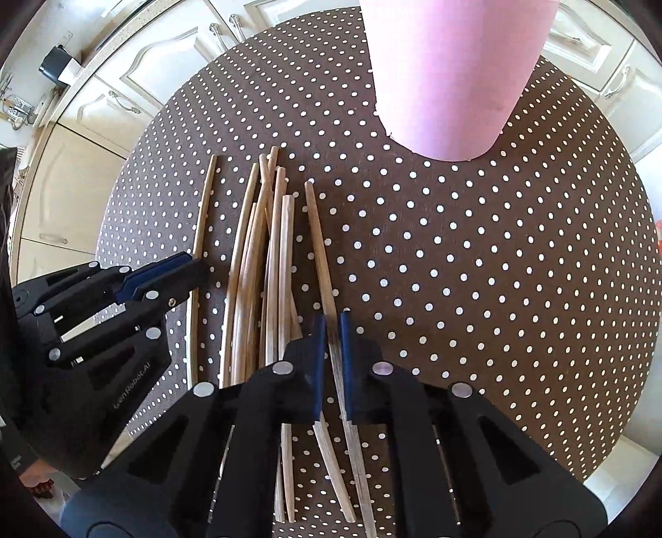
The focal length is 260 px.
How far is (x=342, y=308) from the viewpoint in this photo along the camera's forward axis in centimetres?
12.1

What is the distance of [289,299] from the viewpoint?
123 mm

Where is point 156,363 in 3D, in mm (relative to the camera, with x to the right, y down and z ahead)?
(-69, 42, 75)

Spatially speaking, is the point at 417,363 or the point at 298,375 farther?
the point at 417,363

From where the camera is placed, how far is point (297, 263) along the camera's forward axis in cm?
13.0

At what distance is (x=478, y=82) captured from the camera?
0.063 meters

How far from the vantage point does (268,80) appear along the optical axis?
157 millimetres

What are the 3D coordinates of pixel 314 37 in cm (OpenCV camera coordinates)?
(-1.5, -18.1, 15.5)

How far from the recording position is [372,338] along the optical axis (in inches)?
4.55

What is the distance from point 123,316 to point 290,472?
124 mm

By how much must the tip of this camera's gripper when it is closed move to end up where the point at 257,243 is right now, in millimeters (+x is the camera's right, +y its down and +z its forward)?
(-41, -42, 0)

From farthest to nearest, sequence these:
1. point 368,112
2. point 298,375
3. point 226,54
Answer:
point 226,54 → point 368,112 → point 298,375

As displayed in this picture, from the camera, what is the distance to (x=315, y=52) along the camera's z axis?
0.151 meters

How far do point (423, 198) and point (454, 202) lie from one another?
1.6cm

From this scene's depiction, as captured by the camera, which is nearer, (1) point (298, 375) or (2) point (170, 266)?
(1) point (298, 375)

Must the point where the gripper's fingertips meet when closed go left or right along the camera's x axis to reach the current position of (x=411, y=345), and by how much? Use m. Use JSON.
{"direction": "right", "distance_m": 0.036}

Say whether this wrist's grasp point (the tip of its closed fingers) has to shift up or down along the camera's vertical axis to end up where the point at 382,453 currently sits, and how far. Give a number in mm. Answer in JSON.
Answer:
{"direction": "down", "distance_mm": 70}

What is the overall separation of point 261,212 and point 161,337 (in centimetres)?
8.2

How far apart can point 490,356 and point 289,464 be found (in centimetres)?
12.5

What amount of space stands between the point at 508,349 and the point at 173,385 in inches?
8.27

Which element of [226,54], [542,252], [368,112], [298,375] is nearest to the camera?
[298,375]

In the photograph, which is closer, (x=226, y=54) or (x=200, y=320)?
(x=200, y=320)

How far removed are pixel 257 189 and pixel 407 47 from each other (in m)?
0.110

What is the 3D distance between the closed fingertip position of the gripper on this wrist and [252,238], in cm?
6.2

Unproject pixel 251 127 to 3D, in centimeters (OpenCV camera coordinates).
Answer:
(-5.5, -8.6, 15.1)

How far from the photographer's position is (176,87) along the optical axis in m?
0.434

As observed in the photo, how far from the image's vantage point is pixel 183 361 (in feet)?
0.452
